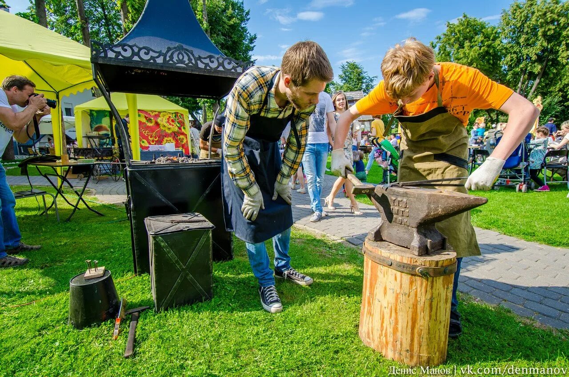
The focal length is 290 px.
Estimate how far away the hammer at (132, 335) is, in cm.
208.9
